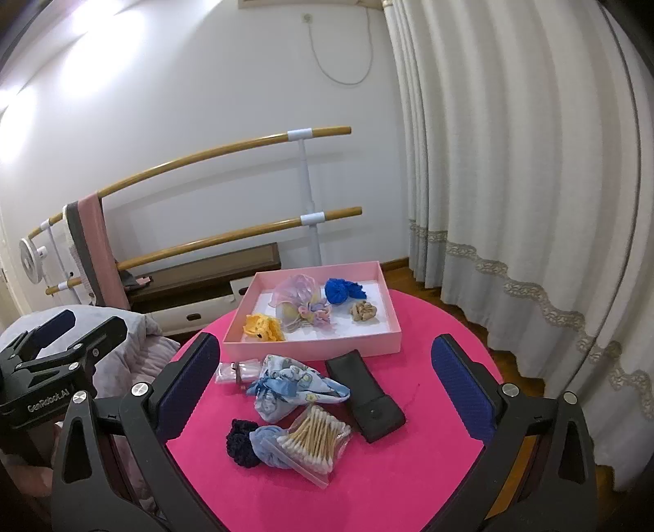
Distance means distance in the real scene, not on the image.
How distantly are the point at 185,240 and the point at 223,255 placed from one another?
292 mm

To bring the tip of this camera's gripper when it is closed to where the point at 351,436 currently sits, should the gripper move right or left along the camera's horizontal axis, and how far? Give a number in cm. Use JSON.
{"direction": "right", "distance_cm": 3.2}

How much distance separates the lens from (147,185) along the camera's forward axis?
1.304m

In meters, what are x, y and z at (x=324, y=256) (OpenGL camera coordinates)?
(0.007, 0.046, -1.822)

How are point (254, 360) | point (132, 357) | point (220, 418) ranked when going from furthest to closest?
point (132, 357), point (254, 360), point (220, 418)

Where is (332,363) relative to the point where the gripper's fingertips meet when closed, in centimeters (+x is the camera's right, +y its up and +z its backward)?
(1.1, -10.6, -21.1)

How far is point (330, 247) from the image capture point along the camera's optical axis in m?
1.798

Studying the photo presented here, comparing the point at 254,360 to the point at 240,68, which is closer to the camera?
the point at 254,360

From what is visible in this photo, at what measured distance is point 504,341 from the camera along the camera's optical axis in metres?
0.977

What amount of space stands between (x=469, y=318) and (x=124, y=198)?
2320 millimetres

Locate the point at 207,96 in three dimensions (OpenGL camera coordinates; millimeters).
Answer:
(-705, 1012, -1167)

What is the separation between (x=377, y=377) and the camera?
335mm

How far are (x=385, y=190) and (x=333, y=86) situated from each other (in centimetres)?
80.8

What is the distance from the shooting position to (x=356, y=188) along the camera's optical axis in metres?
1.649

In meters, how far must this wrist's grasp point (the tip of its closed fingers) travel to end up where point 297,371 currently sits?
0.194

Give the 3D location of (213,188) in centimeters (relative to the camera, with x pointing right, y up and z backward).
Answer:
(-69.6, 47.0, -143.2)

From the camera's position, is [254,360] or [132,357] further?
[132,357]

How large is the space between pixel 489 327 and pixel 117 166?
8.041 feet

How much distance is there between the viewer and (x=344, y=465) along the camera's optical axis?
8.62 inches

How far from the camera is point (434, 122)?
111.1cm

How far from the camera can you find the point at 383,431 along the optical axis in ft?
0.780

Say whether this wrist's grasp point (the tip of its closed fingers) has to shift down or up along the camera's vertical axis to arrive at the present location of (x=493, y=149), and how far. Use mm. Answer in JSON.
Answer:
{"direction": "up", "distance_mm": 531}

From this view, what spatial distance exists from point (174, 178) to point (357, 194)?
1223 millimetres

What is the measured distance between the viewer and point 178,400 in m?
0.068

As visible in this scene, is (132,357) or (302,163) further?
(302,163)

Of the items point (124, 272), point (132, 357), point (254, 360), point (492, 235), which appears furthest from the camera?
point (124, 272)

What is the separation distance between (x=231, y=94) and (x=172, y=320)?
1.432 m
